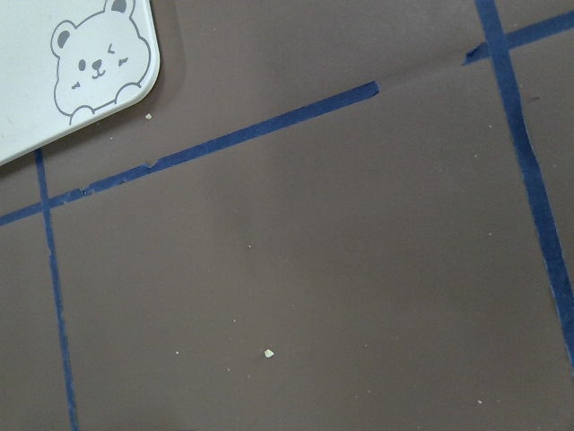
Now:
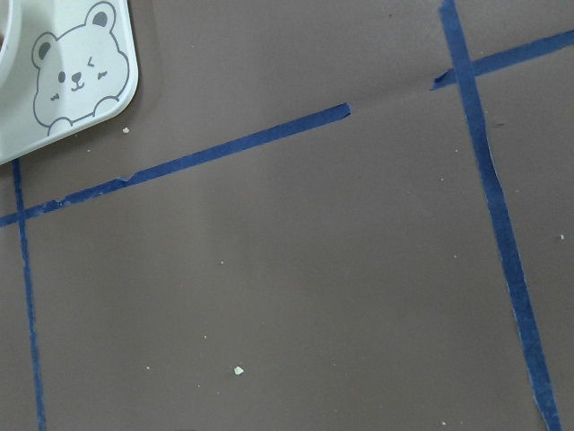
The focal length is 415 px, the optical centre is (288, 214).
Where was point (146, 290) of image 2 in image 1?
[173, 276]
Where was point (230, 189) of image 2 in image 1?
[256, 172]
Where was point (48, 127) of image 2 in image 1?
[70, 115]
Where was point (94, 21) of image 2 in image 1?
[113, 8]
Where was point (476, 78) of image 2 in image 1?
[510, 51]
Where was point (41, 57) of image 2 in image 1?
[61, 46]
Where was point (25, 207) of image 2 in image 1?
[49, 197]
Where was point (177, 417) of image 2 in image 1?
[207, 401]
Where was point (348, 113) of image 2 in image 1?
[376, 91]
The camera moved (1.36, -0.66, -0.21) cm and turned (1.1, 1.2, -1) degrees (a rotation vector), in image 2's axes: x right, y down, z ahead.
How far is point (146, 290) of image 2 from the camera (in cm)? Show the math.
Match in image 1: (173, 276)
Lens distortion: small
Corrected for the turn = (173, 276) rotated by (-1.1, -1.2, 1) degrees = (162, 282)
Shift in x = 162 - 146 = 16 px
Pixels from centre = 162 - 288 = -126 px
Depth = (focal length * move right - pixels from centre * move ahead) / shift = (415 * 1.36 - (-126) * (-0.21)) / 16 = (564.4 - 26.46) / 16 = 537.94 / 16 = 33.6 cm
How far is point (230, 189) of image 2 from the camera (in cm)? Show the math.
Match in image 1: (256, 172)
Lens distortion: small
Corrected for the turn = (256, 172) rotated by (-1.1, -1.2, 1) degrees = (248, 179)
Shift in x = 248 - 230 = 18 px
Pixels from centre = 248 - 288 = -40 px
Depth = (focal length * move right - pixels from centre * move ahead) / shift = (415 * 1.36 - (-40) * (-0.21)) / 18 = (564.4 - 8.4) / 18 = 556 / 18 = 30.9 cm
